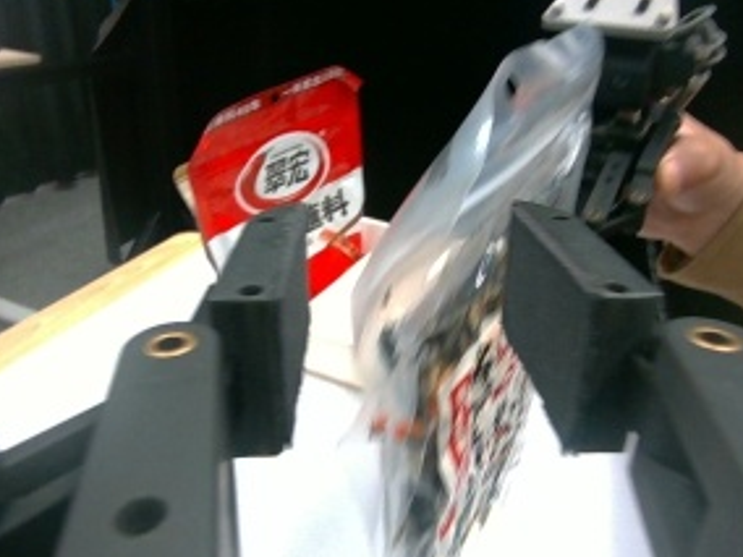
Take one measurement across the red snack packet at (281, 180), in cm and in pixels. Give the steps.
Physical size ≈ 16.1 cm
Endpoints: (176, 180), (362, 180)
Size in the image = 362 − 176 = 186 px
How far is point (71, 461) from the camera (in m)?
0.070
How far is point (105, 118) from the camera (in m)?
1.392
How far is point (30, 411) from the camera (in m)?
0.424
